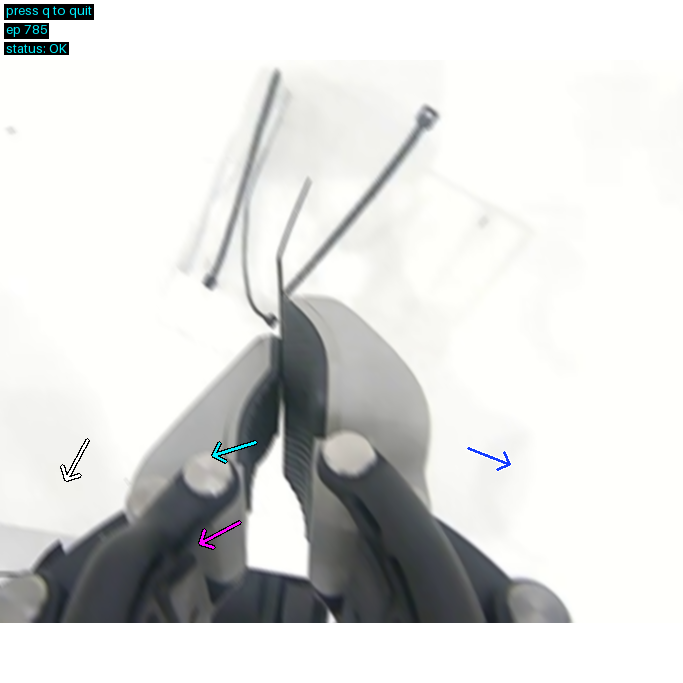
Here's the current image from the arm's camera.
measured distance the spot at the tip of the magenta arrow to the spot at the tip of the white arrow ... 24.4 centimetres.
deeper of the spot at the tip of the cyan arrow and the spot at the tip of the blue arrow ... The spot at the tip of the blue arrow.
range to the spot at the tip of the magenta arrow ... 7.7 centimetres.
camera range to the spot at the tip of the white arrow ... 27.4 centimetres.
